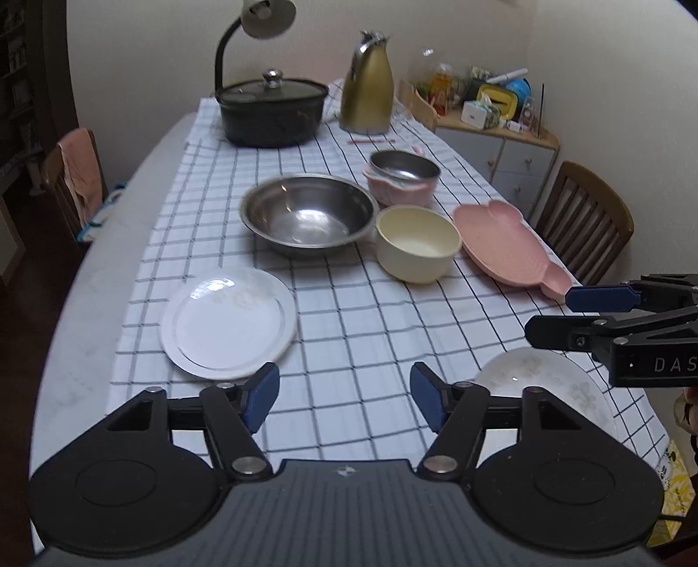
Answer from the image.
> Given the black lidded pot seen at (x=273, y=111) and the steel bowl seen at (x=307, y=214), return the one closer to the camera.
Going with the steel bowl.
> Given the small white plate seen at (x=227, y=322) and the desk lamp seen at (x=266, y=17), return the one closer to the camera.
Going with the small white plate.
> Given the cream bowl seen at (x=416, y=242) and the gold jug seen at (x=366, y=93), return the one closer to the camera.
Going with the cream bowl.
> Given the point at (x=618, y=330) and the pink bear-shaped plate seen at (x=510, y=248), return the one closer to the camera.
Going with the point at (x=618, y=330).
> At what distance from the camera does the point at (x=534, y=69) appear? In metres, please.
Somewhere near 0.967 metres.
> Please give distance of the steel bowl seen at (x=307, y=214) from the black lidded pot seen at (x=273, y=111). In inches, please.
11.3 inches
